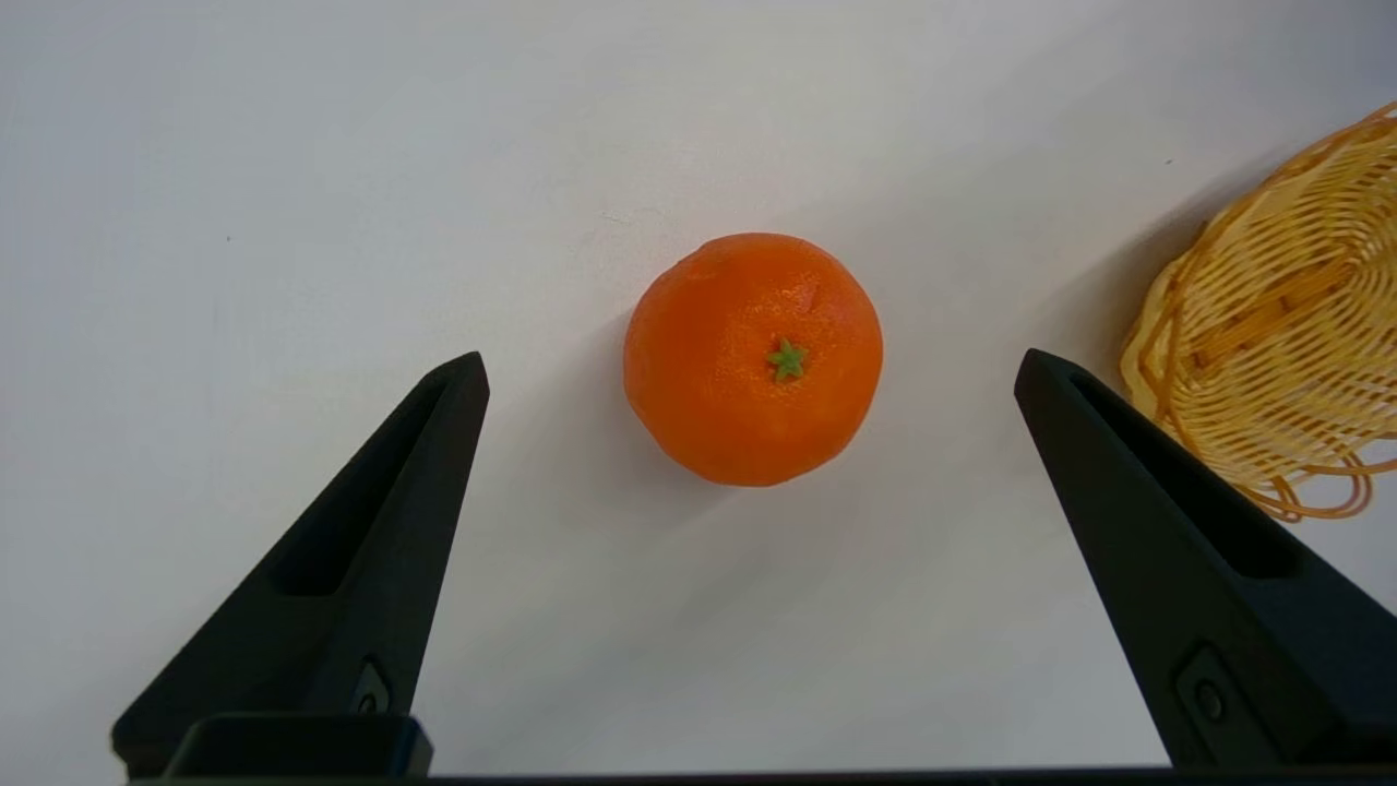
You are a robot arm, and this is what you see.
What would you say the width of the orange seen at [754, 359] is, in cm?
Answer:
7.3 centimeters
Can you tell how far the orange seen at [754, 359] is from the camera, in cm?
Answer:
18.3 centimeters
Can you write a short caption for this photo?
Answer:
A robot gripper hovers over a round orange fruit on a white surface, with a wicker basket nearby.
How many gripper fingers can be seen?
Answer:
Two gripper fingers can be seen.
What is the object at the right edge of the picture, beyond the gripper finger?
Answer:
It is a yellowish woven basket.
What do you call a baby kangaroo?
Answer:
A joey
